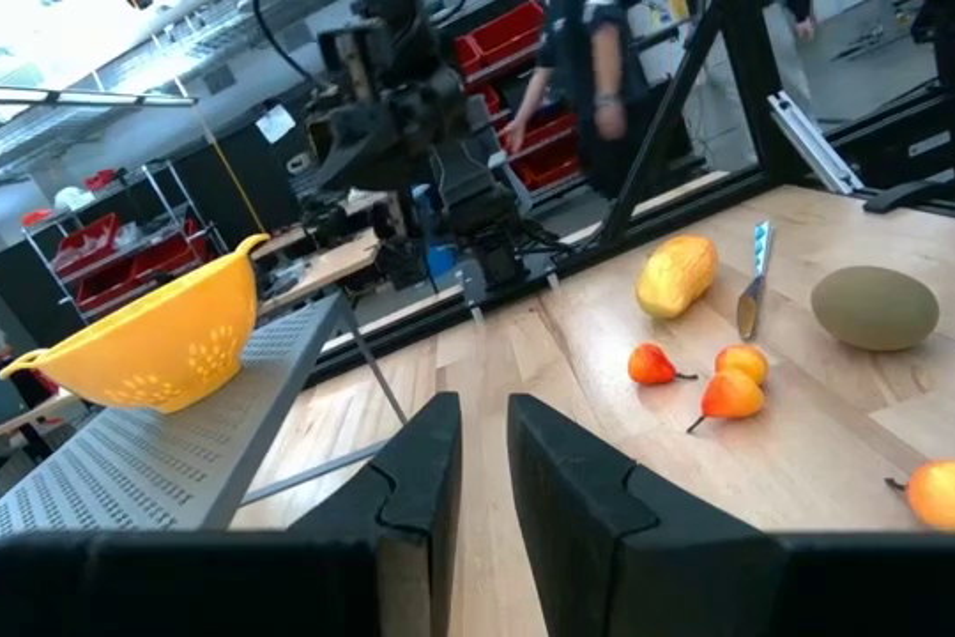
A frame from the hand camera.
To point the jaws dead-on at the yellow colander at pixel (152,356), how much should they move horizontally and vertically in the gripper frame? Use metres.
Move the gripper 0.179 m to the left and 0.079 m down.
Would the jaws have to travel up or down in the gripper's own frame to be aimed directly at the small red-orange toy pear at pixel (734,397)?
It's down in the gripper's frame.
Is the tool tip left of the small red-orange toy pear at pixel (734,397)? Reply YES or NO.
YES.
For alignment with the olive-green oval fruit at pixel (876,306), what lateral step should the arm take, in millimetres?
Probably 260 mm to the right.
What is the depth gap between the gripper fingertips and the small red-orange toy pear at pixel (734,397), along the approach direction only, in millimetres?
225 mm more.
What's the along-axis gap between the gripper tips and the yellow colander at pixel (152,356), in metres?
Approximately 0.215 m.
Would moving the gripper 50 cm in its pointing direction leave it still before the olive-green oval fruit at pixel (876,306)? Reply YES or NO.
NO.
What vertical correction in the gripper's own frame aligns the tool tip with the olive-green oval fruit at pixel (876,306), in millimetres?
Move 53 mm down.
